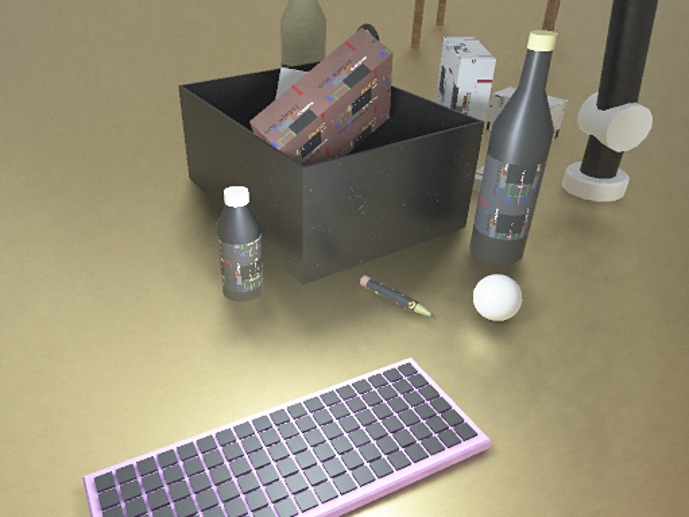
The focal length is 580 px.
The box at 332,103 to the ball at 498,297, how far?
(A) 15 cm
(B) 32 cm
B

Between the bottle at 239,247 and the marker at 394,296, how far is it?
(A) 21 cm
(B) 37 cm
A

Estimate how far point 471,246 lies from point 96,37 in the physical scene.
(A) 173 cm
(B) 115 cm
A

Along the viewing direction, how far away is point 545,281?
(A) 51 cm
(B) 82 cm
B

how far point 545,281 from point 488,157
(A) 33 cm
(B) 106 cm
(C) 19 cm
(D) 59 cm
C

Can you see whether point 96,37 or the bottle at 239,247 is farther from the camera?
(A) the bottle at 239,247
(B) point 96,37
B

